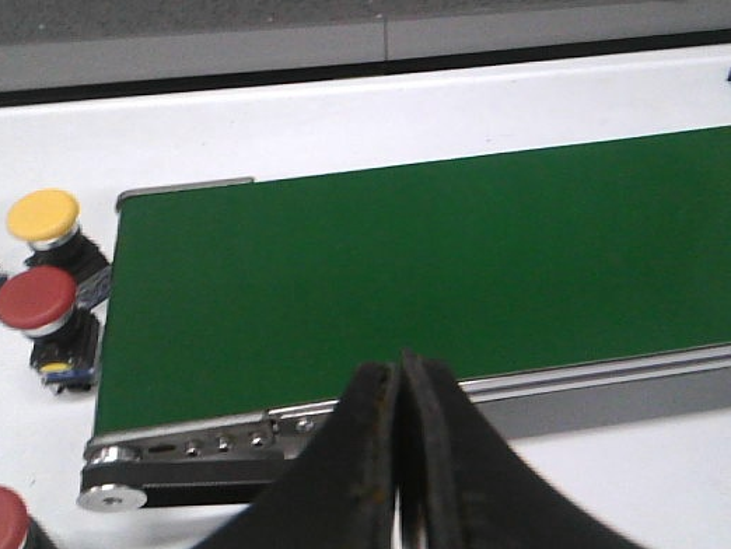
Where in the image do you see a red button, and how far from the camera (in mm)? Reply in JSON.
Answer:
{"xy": [37, 301], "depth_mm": 351}

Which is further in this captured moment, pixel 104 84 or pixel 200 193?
pixel 104 84

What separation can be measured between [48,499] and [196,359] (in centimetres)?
11.6

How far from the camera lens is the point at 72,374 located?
1.252ft

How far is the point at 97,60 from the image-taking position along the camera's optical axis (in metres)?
0.55

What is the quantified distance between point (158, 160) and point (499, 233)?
0.910 ft

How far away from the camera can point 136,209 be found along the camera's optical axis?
394 millimetres

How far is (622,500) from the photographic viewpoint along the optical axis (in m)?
0.35

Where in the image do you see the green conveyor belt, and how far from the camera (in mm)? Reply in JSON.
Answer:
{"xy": [507, 251], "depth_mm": 366}

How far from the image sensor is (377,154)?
20.30 inches

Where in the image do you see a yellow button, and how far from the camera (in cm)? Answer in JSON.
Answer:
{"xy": [44, 219], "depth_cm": 38.5}

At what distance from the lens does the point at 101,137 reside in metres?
0.54

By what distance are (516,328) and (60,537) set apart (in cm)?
24.8

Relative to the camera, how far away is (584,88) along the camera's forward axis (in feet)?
1.81

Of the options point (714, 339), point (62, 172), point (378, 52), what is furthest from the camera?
point (378, 52)

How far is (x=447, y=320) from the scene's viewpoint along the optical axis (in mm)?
341

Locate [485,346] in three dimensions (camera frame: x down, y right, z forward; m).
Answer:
(0.035, 0.058, 0.331)

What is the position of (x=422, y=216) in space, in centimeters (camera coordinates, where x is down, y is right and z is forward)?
(-3.3, 3.2, 38.4)

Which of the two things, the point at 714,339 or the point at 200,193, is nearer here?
the point at 714,339

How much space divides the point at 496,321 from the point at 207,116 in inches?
12.60
